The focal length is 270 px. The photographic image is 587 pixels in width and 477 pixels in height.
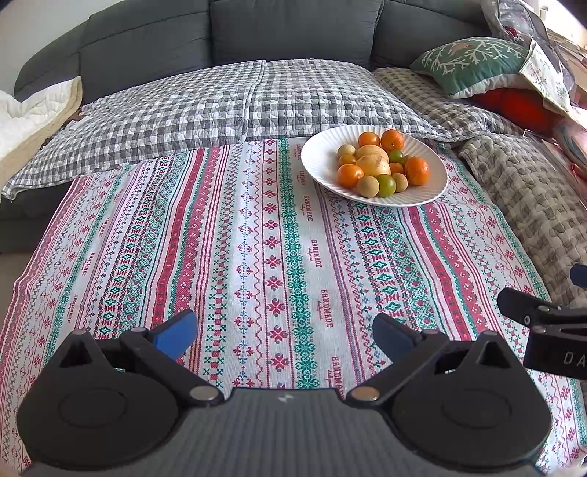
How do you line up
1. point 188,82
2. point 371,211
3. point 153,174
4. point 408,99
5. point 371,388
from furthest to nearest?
1. point 188,82
2. point 408,99
3. point 153,174
4. point 371,211
5. point 371,388

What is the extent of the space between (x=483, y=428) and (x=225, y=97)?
583 millimetres

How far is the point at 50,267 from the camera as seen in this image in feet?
1.027

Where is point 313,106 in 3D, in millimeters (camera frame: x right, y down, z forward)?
(53, -268, 455)

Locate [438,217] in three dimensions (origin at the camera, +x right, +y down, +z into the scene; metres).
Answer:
(0.204, -0.045, 0.320)

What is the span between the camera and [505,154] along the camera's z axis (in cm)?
33.8

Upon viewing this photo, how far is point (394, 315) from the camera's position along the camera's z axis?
249 mm

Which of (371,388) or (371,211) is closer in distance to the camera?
(371,388)

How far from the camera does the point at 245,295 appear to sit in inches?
10.65

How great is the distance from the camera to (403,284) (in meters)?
0.268

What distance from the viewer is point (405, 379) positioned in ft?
0.212

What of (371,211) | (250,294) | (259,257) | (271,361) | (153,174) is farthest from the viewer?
(153,174)

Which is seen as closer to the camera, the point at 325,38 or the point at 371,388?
the point at 371,388

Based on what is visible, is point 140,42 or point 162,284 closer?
point 162,284

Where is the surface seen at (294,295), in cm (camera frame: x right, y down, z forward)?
(0.9, 4.4, 27.0)

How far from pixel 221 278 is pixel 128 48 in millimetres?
1038

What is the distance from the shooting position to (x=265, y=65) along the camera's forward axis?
71.7 centimetres

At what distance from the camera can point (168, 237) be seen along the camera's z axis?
0.332 metres

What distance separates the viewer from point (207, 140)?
0.455m

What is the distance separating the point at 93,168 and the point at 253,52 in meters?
0.642

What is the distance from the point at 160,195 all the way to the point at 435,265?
391 mm

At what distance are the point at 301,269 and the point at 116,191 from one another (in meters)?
0.361

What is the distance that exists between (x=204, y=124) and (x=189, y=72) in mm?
552
